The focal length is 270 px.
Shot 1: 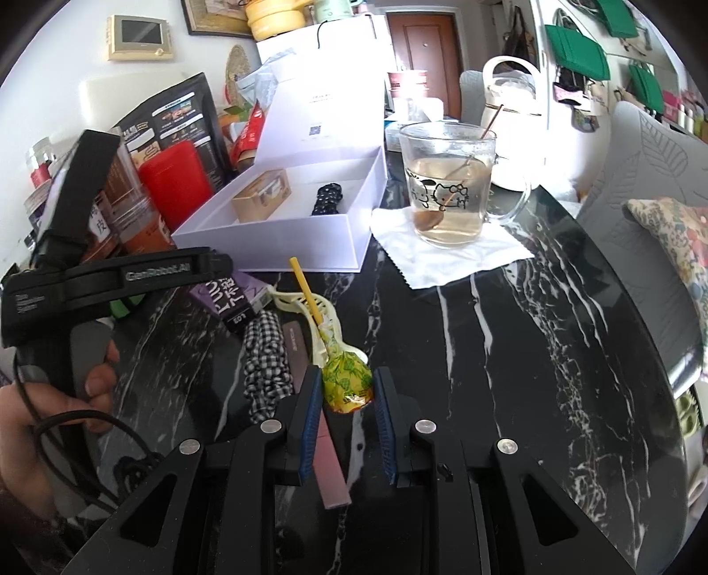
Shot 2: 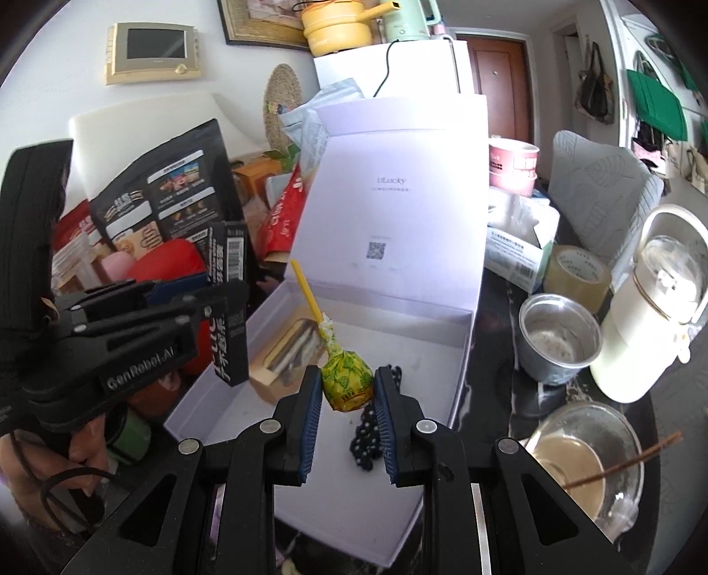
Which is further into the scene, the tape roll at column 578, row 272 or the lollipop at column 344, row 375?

tape roll

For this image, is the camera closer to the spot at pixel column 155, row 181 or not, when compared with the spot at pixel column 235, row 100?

Yes

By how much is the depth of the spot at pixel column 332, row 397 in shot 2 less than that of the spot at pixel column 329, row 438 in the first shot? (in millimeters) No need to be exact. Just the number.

21

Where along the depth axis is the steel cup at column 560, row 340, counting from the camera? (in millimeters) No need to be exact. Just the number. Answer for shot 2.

238

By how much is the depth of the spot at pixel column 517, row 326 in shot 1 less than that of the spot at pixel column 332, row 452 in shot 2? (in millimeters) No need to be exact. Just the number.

41

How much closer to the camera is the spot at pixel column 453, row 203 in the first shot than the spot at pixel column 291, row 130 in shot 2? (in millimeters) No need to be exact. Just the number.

283

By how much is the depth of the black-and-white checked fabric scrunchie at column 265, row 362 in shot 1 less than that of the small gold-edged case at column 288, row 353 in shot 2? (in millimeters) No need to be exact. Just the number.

97

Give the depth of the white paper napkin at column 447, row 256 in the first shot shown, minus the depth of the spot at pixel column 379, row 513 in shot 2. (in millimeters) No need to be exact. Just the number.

70

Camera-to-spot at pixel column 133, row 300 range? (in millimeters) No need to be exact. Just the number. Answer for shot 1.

274

